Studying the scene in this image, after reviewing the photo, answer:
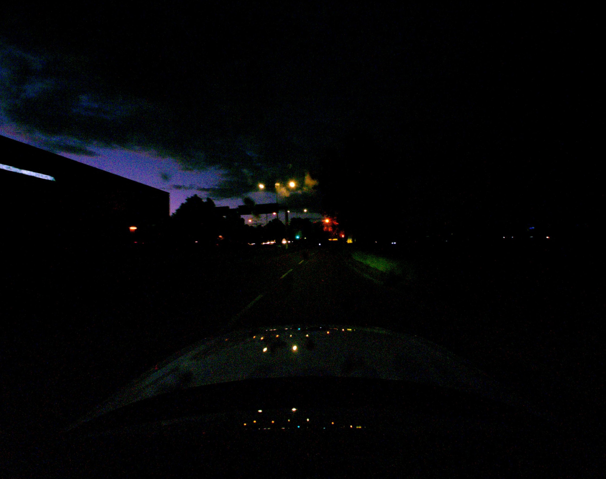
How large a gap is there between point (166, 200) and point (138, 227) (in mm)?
11859

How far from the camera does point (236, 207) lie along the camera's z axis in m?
37.5

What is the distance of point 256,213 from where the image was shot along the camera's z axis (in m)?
38.2

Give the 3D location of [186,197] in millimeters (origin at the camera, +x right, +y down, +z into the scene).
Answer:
(-30170, -10086, 56832)

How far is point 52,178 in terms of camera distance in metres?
34.3

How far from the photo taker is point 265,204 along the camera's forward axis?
38.1 meters

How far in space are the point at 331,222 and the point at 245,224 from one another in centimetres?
4599

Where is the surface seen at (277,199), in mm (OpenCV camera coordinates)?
(-3637, -4636, 27740)

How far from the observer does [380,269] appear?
370 inches

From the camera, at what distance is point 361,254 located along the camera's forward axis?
13228mm

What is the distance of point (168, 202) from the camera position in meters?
61.7

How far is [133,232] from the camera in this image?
140 ft

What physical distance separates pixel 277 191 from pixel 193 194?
130 feet

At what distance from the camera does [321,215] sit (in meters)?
34.2

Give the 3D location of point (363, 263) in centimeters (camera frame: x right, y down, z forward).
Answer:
(297, 132, 1207)

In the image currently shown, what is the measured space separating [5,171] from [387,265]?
4753 cm
